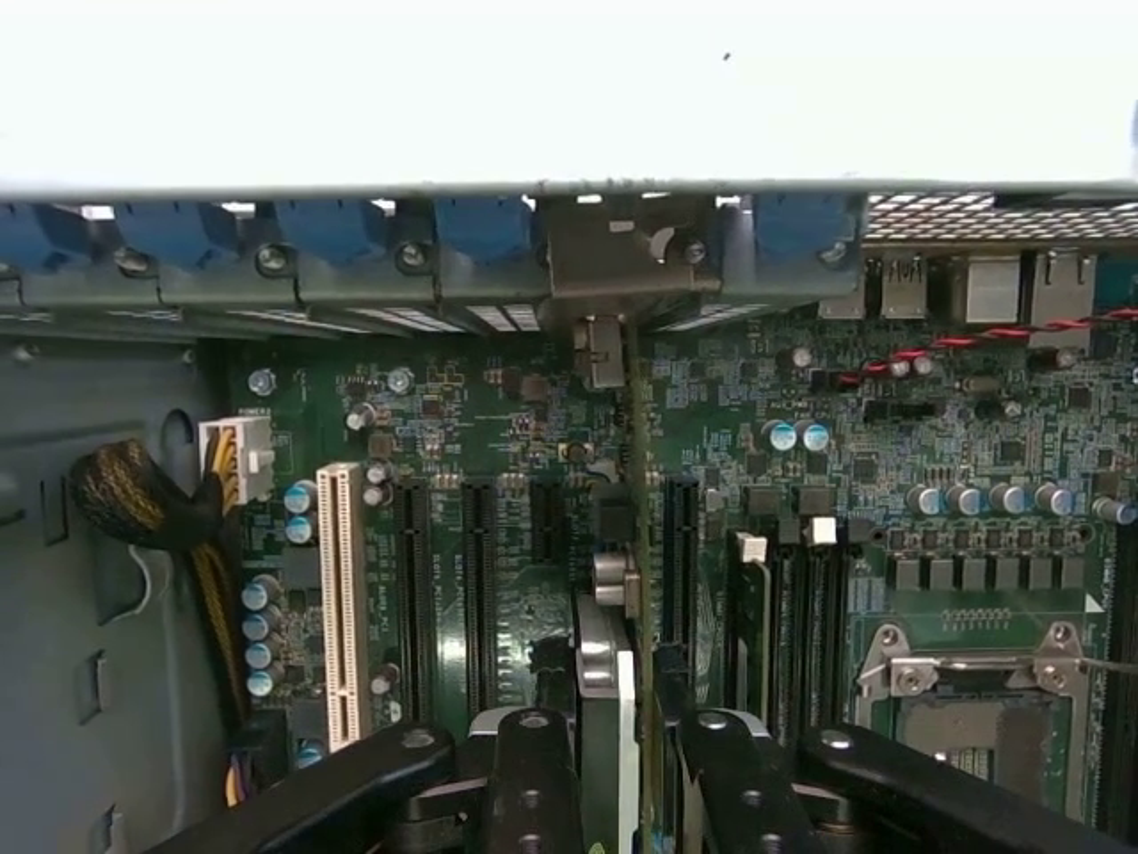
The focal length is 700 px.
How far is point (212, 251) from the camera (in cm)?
9.3
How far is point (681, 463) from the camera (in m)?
0.215
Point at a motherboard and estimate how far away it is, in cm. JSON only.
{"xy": [934, 499], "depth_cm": 21.2}
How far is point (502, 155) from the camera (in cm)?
6.0
